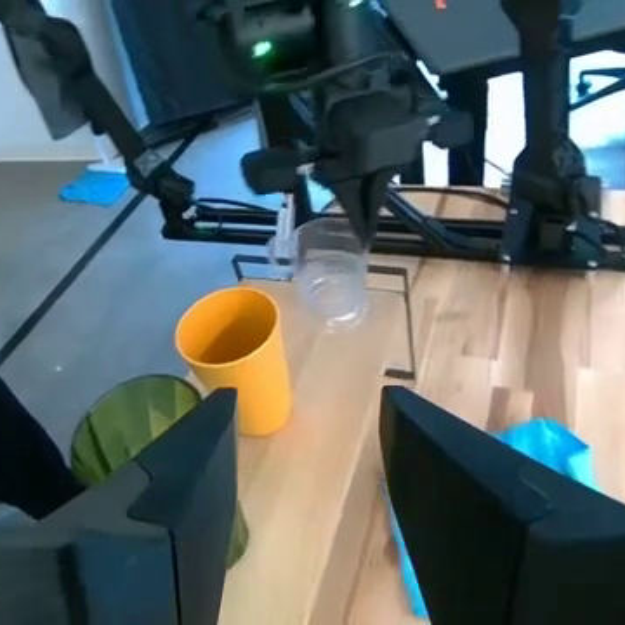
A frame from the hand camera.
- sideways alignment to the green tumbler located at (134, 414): Left: 9.8 centimeters.
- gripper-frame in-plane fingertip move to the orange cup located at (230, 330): Left: 3.9 centimeters / down: 12.8 centimeters.
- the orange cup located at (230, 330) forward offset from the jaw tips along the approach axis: 35.8 centimeters.
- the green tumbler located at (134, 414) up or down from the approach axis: Down.
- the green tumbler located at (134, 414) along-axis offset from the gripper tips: 24.1 centimeters.
